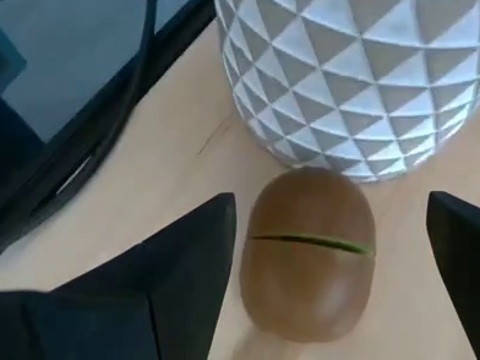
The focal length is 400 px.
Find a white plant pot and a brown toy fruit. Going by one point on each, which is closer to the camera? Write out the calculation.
White plant pot: at (371, 45), depth ≈ 11.3 cm
Brown toy fruit: at (306, 274), depth ≈ 13.8 cm
Comparison: 11.3 < 13.8
Closer to the camera: white plant pot
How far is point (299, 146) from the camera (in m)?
0.172
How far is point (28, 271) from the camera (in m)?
0.173
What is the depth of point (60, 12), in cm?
111.2
